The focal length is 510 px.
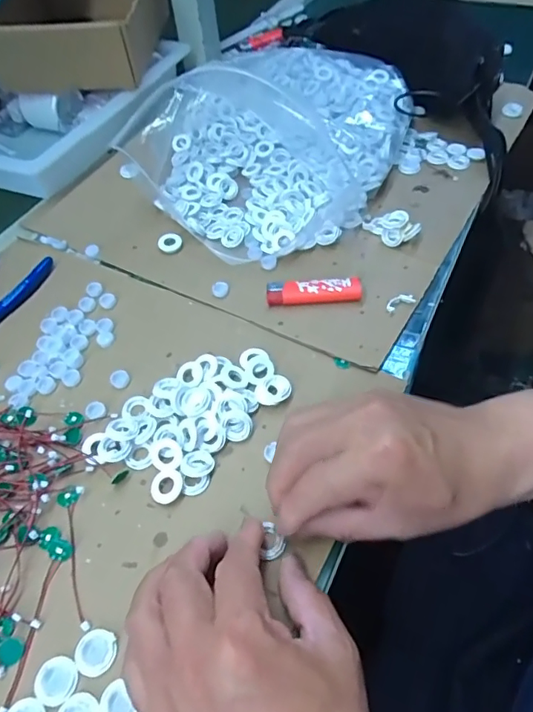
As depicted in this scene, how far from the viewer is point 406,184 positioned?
1.767 ft

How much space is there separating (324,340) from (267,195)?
19.9cm

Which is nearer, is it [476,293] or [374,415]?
[374,415]

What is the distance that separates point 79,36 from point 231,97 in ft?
0.58

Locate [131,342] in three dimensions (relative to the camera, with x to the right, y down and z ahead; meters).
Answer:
(-0.114, -0.012, 0.430)

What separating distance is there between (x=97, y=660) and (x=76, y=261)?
1.146 ft

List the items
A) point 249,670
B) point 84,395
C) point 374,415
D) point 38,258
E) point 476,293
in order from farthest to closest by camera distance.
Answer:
point 476,293 > point 38,258 > point 84,395 > point 374,415 > point 249,670

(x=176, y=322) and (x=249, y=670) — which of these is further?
(x=176, y=322)

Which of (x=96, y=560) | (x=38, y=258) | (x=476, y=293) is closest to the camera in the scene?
(x=96, y=560)

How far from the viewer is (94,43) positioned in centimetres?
56.3

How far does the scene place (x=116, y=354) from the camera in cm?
42.2

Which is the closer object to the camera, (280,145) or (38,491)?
(38,491)

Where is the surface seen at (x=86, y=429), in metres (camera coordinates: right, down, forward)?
(-0.134, 0.054, 0.379)

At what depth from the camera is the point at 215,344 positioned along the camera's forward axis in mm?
423

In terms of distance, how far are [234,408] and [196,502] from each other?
71 mm

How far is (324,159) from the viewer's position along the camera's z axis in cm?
54.1

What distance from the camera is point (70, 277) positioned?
1.588 feet

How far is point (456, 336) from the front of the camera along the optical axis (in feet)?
4.07

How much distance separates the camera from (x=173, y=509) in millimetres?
340

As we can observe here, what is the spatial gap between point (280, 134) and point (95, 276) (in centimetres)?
27.3

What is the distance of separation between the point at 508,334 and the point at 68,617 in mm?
1169

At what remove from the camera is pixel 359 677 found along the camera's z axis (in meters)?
0.25

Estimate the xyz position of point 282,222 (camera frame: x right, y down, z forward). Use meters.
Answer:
(0.015, -0.125, 0.480)
